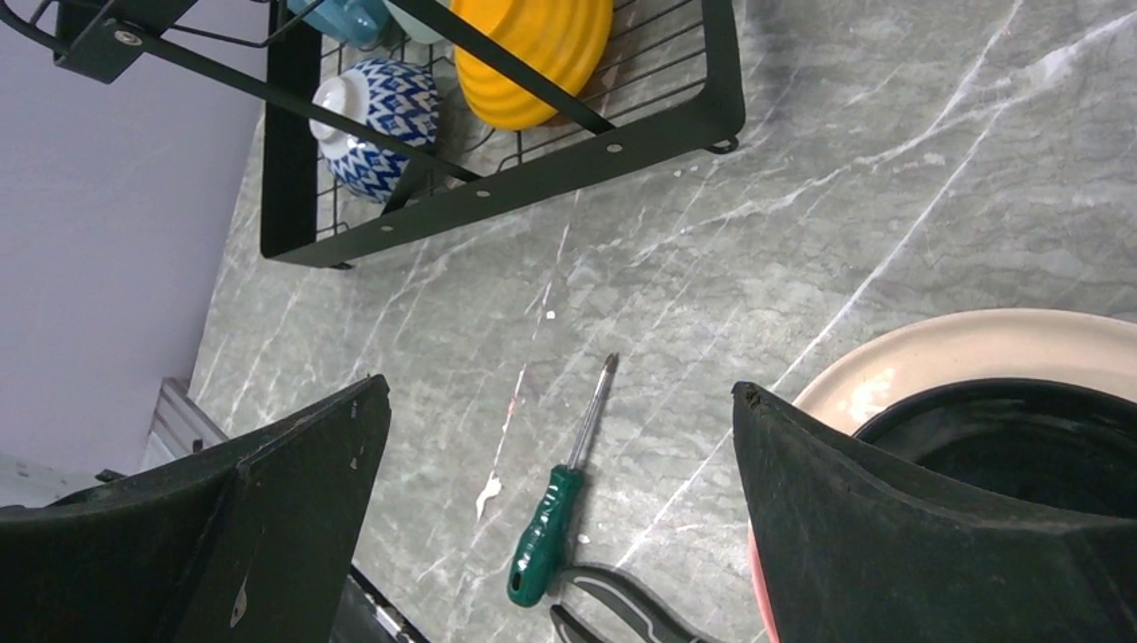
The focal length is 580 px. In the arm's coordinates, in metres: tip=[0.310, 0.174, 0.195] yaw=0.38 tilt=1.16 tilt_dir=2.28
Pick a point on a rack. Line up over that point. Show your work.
Rack: pixel (676, 67)
Spot straight below the gripper: (783, 409)
Offset right in the picture: about -0.049 m
Offset up in the picture: about 0.206 m
Picture right, in the arm's axes = (cos(yaw), sin(yaw)) = (cos(0.38), sin(0.38)) = (0.929, 0.371)
Picture up, in the arm's axes = (-sin(yaw), cos(yaw)) = (-0.371, 0.929)
Move = offset right * picture right + offset up * picture up = -0.049 * (0.929, 0.371) + 0.206 * (-0.371, 0.929) = (-0.122, 0.173) m
Target = tip + move = (0.310, 0.174) + (-0.122, 0.173) = (0.188, 0.347) m
Length of the move = sqrt((-0.122)^2 + 0.173^2) = 0.212 m
Lined up already (within 0.02 m)? 0.212 >= 0.02, so no
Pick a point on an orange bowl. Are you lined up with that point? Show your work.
Orange bowl: pixel (554, 32)
Spot straight below the gripper: (783, 409)
Offset right in the picture: about -0.101 m
Offset up in the picture: about 0.220 m
Picture right, in the arm's axes = (cos(yaw), sin(yaw)) = (cos(0.38), sin(0.38)) = (0.929, 0.371)
Picture up, in the arm's axes = (-sin(yaw), cos(yaw)) = (-0.371, 0.929)
Move = offset right * picture right + offset up * picture up = -0.101 * (0.929, 0.371) + 0.220 * (-0.371, 0.929) = (-0.175, 0.167) m
Target = tip + move = (0.310, 0.174) + (-0.175, 0.167) = (0.135, 0.341) m
Length of the move = sqrt((-0.175)^2 + 0.167^2) = 0.242 m
Lined up (within 0.02 m)? 0.242 >= 0.02, so no
